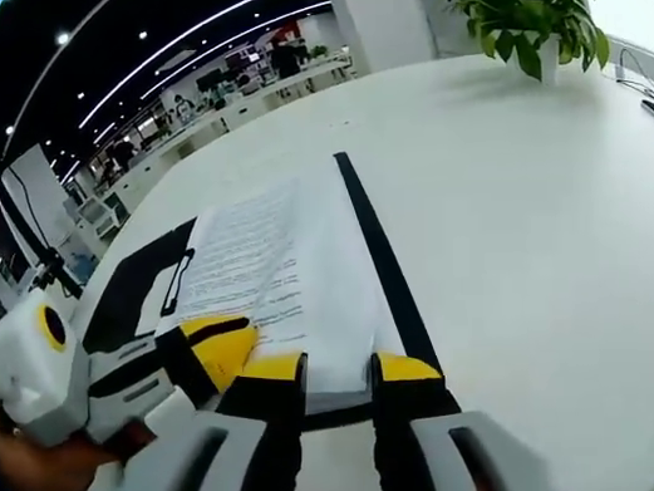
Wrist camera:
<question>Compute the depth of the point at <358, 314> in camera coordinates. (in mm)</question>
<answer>146 mm</answer>
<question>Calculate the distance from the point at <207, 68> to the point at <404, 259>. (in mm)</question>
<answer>6731 mm</answer>
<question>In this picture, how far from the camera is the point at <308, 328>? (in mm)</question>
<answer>151 mm</answer>
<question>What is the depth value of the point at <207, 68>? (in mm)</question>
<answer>4694 mm</answer>
